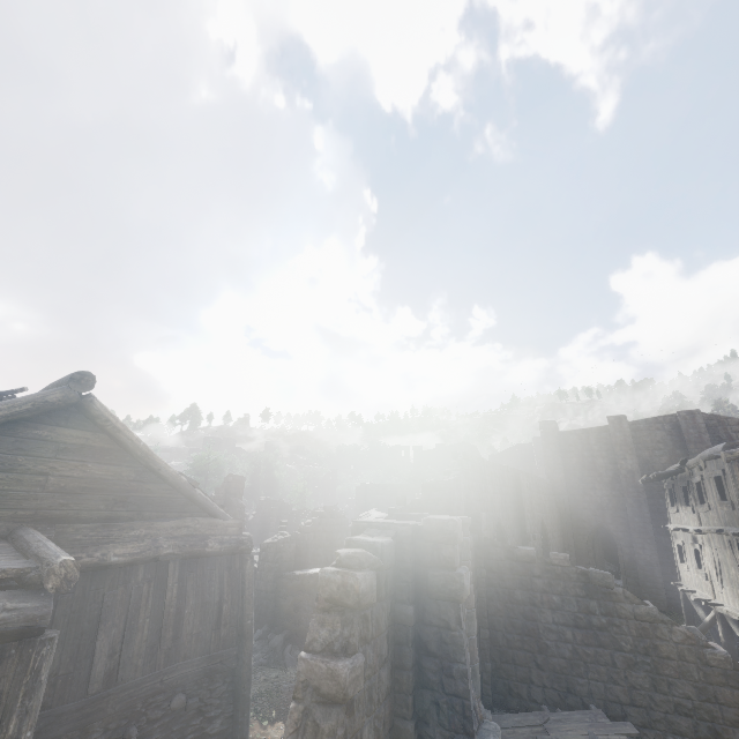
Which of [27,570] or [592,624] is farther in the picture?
[592,624]

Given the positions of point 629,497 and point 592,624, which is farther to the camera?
point 629,497

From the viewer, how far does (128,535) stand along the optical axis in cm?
777

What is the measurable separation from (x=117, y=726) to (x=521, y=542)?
19.3 metres

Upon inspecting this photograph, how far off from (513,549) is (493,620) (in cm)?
267

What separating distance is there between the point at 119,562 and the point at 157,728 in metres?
3.35

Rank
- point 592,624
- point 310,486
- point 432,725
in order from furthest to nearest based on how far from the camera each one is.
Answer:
point 310,486
point 592,624
point 432,725

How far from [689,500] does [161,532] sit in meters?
21.8

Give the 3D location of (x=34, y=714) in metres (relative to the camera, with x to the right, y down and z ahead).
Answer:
(-4.19, 4.31, 4.62)

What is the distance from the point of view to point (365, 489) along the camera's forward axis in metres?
40.4

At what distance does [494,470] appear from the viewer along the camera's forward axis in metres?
19.3

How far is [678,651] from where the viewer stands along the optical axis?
11.8 m

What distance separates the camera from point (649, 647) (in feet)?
39.5

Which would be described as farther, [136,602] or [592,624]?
[592,624]

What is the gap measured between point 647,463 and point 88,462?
1284 inches

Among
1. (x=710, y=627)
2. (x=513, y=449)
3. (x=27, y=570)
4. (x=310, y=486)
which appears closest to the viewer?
(x=27, y=570)

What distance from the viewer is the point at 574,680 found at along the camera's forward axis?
1246 centimetres

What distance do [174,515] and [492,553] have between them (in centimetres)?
1194

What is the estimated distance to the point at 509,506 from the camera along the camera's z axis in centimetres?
2019

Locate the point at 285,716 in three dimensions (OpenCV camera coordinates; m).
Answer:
(-2.70, 11.20, 11.93)

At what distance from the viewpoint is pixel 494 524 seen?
18.1 metres

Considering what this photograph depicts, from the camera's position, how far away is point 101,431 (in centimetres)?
768

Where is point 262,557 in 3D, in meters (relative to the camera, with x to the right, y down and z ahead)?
(-5.53, 9.72, 19.14)
